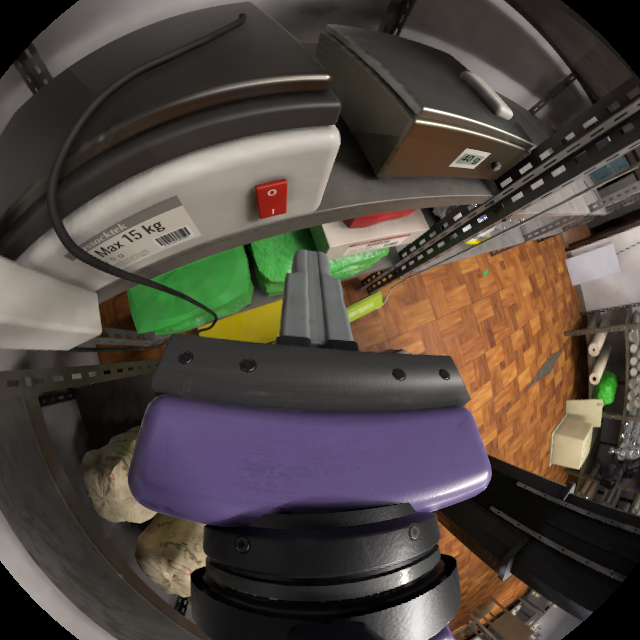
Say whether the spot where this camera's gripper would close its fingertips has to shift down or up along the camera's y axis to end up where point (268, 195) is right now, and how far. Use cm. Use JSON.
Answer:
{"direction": "up", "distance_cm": 5.3}

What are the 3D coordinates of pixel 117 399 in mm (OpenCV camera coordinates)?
(-690, 271, 587)

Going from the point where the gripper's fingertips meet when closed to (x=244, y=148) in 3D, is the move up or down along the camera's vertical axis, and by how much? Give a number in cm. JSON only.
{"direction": "up", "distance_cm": 6.5}

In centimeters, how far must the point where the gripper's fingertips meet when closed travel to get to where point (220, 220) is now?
8.4

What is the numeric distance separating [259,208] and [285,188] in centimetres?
2.5

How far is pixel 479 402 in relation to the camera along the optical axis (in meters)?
1.105

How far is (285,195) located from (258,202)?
0.064ft

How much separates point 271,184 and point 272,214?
0.032 m

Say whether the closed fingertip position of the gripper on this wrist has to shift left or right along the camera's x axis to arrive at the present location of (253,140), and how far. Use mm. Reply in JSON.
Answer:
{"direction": "left", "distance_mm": 30}

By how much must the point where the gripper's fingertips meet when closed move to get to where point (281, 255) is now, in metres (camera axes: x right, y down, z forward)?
(-0.074, -0.105, 0.346)

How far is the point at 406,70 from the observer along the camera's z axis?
14.2 centimetres

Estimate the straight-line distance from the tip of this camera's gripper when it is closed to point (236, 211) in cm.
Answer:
7.6

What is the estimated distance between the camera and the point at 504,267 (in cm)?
124.6

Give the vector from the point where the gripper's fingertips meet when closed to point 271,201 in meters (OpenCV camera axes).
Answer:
(-0.027, -0.052, 0.004)

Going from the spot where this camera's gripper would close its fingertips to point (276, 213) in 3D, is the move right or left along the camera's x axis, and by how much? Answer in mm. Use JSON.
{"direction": "left", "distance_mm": 26}

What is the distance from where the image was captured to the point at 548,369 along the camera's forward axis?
1.269 m

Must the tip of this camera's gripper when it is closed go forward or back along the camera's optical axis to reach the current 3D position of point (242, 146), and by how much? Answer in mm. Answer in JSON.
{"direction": "back", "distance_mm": 44}

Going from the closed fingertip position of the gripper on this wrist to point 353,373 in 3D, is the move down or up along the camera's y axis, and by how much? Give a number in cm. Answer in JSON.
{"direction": "down", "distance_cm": 4.6}

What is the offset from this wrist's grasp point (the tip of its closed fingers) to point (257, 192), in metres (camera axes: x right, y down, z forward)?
(-0.034, -0.052, -0.010)

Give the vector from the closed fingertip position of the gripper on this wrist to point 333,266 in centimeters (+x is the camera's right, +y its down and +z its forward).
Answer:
(3.7, -8.4, 36.4)
